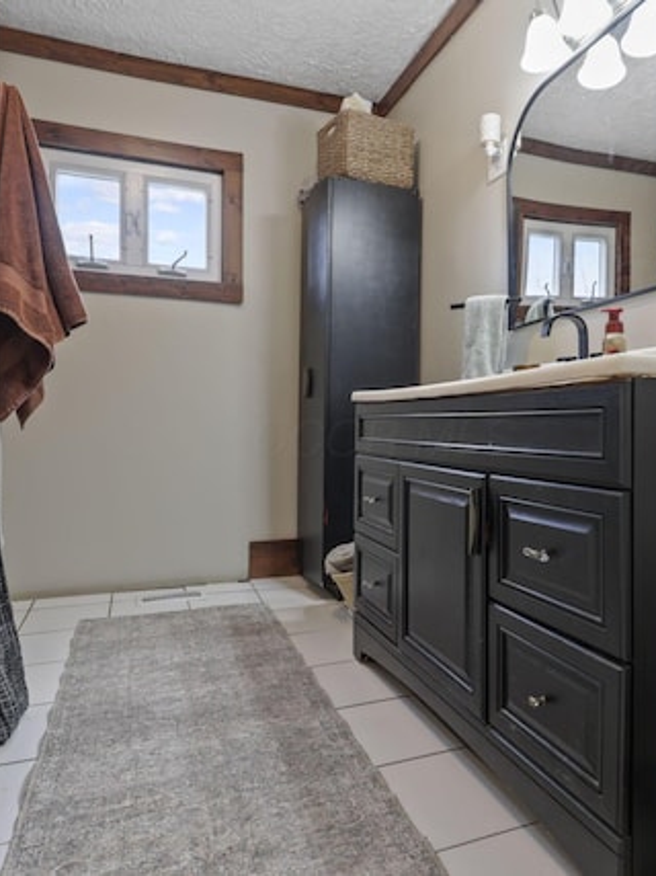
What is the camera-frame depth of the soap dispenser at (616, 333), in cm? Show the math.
Opposite edges: (612, 307), (614, 353)
Actual size across the line of sight ≈ 12.0 cm
Apparent size = √((614 − 612)² + (353 − 307)²) = 46 px
Focal length ≈ 600 px
Depth = focal length × actual size / apparent size = 600 × 12.0 / 46 = 156.5 cm
